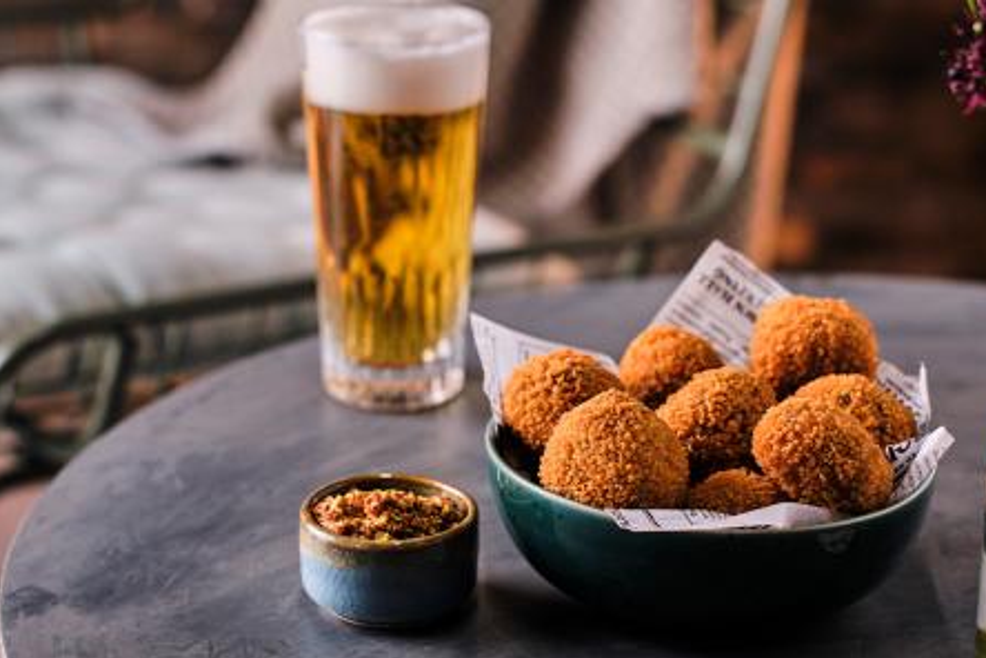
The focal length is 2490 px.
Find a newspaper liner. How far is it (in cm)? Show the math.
Pixel: (729, 330)
Opposite edges: (471, 316), (947, 450)
Size in the image = √((947 - 471)² + (450 - 316)²) = 495 px
Real size ≈ 18.1 cm
Distance from the camera = focal length × real size / size in the image = 2490 × 18.1 / 495 = 91.0 cm
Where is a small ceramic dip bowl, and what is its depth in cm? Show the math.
Pixel: (389, 561)
Opposite edges: (300, 561), (476, 561)
Size in the image = 476 - 300 = 176 px
Real size ≈ 5.7 cm
Distance from the camera = focal length × real size / size in the image = 2490 × 5.7 / 176 = 80.6 cm
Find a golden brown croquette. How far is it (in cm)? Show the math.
Pixel: (616, 456)
Opposite edges: (547, 443), (687, 470)
Size in the image = √((687 - 547)² + (470 - 443)²) = 143 px
Real size ≈ 4.5 cm
Distance from the camera = focal length × real size / size in the image = 2490 × 4.5 / 143 = 78.4 cm
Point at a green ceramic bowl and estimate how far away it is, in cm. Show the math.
Pixel: (696, 554)
Opposite edges: (509, 532), (887, 572)
Size in the image = √((887 - 509)² + (572 - 532)²) = 380 px
Real size ≈ 11.9 cm
Distance from the camera = focal length × real size / size in the image = 2490 × 11.9 / 380 = 78.0 cm
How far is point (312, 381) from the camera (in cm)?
104.2
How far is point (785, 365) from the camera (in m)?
0.861
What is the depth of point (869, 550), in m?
0.779
